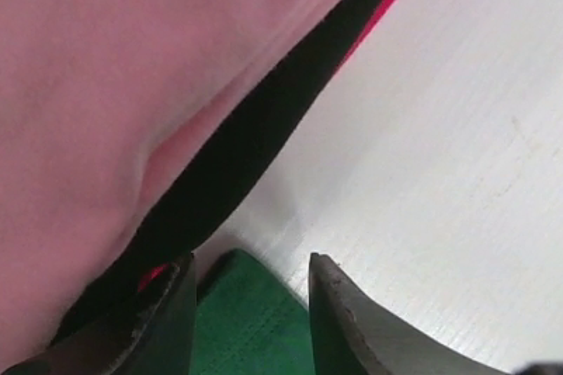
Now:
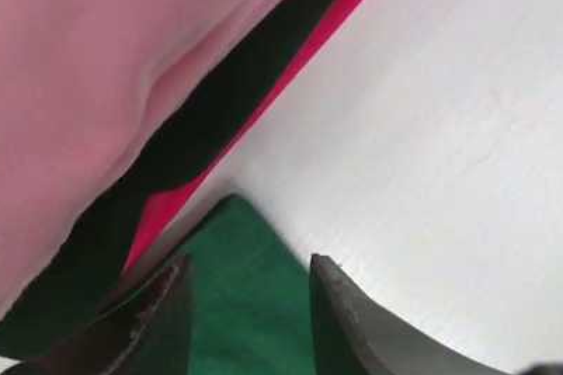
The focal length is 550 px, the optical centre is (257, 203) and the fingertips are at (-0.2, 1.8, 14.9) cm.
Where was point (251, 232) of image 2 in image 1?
[259, 289]
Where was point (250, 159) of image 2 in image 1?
[253, 212]
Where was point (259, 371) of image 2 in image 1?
out of view
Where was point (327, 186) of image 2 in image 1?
[338, 232]
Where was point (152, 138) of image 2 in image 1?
[150, 213]
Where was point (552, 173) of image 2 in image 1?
out of view
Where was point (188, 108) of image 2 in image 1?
[188, 174]
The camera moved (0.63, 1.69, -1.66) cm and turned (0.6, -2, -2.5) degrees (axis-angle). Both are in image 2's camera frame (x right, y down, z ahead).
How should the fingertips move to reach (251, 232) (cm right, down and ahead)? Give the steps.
Same point in image 1: (259, 289)
Lens distortion: small
Without the rotation = (259, 289) rotated by (-0.6, 2, 2.5) degrees = (274, 295)
Disparity in y = 295 - 232 = 63 px
Pixels from centre = 295 - 203 = 92 px
Depth = (focal length × move down - pixels from centre × move ahead) / disparity = (550 × 1.69 - 92 × (-1.66)) / 63 = (929.5 - (-152.72)) / 63 = 1082.22 / 63 = 17.2 cm
Right of the camera = (x - centre x) × depth / focal length = (251 - 257) × 17.2 / 550 = -0.2 cm
Down from the camera = (y - centre y) × depth / focal length = (232 - 203) × 17.2 / 550 = 0.9 cm
From the fingertips = (right, down, depth) - fingertips = (-0.2, 0.9, 17.2) - (-0.2, 1.8, 14.9) = (0.0, -0.9, 2.3) cm
Between the fingers? no
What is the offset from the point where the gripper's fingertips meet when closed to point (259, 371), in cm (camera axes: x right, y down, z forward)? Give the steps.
Same point in image 1: out of view, so can't triangulate
Depth by eye ≈ 19.0 cm
Right of the camera = (x - centre x) × depth / focal length = (259 - 257) × 19.0 / 550 = 0.1 cm
Down from the camera = (y - centre y) × depth / focal length = (371 - 203) × 19.0 / 550 = 5.8 cm
From the fingertips = (right, down, depth) - fingertips = (0.1, 5.8, 19.0) - (-0.2, 1.8, 14.9) = (0.3, 4.0, 4.1) cm
Between the fingers? no
